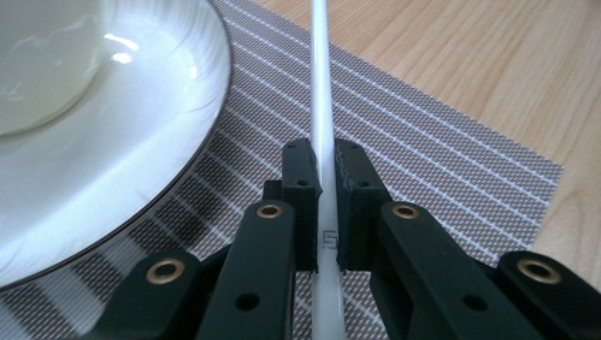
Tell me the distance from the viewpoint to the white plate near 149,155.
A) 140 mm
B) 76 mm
A) 140 mm

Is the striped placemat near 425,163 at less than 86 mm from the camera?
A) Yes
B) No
B) No

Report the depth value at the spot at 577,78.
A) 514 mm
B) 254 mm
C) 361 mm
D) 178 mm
D) 178 mm

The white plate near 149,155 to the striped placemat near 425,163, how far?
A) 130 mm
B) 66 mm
A) 130 mm

